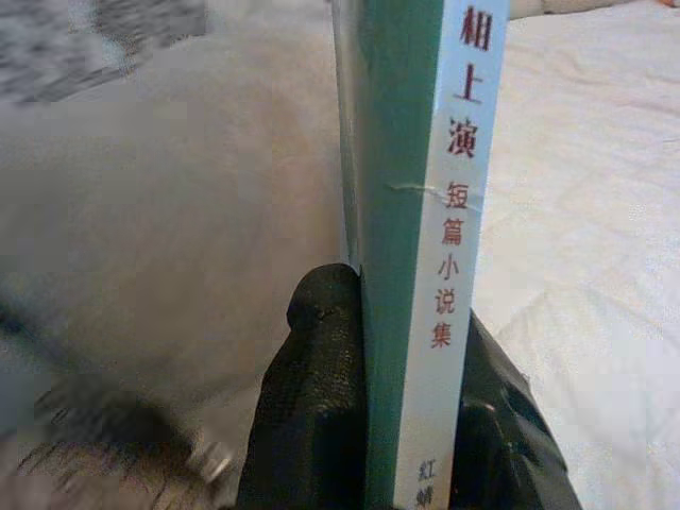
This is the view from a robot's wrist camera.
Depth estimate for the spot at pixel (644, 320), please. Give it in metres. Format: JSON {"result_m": 0.340}
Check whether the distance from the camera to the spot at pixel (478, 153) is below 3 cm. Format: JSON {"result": false}
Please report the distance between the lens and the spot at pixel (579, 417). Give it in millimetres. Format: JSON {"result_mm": 289}
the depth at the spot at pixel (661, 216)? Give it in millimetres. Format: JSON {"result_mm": 433}
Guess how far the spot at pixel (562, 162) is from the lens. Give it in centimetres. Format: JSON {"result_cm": 52.7}
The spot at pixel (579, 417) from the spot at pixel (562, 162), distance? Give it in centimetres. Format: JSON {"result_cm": 34.4}
